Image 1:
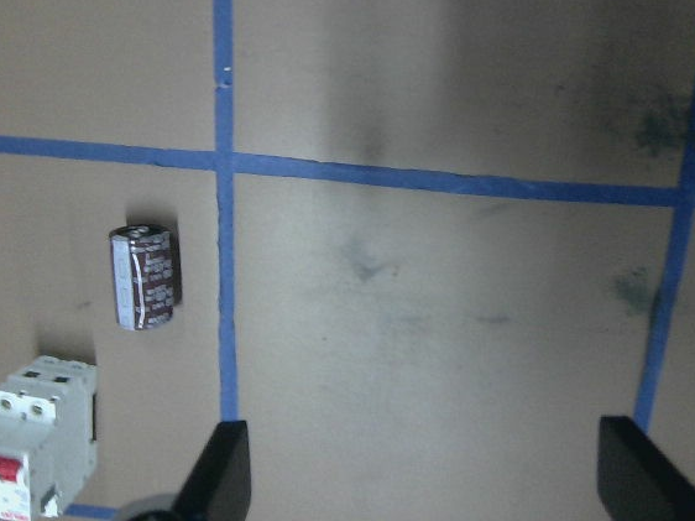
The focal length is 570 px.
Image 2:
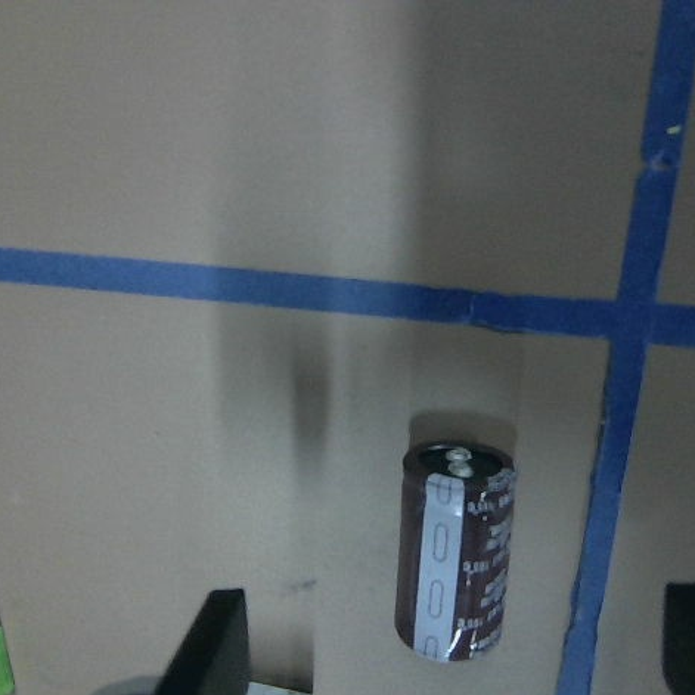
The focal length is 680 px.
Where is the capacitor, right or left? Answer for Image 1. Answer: Left
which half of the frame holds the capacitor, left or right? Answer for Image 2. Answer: Right
